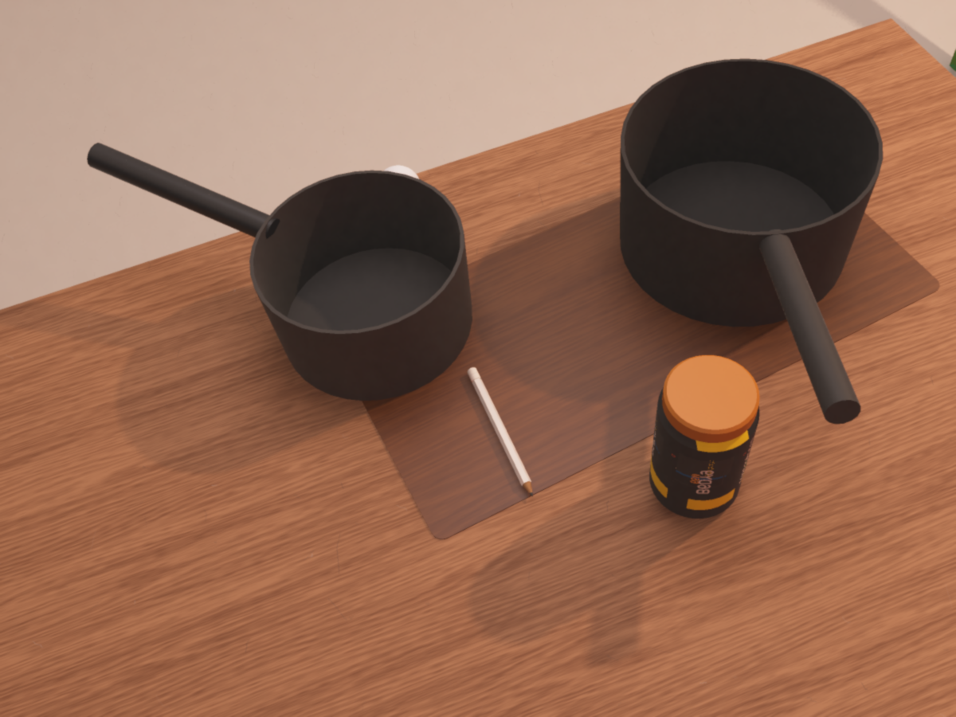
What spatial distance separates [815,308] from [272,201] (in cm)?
150.4

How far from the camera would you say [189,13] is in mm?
2375

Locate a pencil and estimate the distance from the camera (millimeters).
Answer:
(500,430), 749 millimeters

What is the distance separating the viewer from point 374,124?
81.75 inches

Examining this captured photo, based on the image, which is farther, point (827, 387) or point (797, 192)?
point (797, 192)

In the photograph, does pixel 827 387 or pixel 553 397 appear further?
pixel 553 397

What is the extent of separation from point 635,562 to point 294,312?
364 millimetres

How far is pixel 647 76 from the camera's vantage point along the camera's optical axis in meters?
2.089

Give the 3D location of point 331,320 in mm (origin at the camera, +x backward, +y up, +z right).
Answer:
(-832, 33, -126)

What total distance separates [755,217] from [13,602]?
679mm

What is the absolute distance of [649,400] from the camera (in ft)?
2.499

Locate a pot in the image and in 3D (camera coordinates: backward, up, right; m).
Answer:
(750,179), at (-0.884, 0.164, 0.250)

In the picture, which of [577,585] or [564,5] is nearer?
[577,585]

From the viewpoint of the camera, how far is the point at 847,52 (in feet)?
3.218

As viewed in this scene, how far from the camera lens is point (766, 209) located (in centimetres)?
86.1

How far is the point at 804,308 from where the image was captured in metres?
0.640

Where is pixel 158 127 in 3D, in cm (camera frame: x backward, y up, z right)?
(-213.4, 51.1, -70.8)

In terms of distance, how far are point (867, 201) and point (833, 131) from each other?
0.104 metres

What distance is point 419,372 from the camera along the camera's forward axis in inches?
30.36
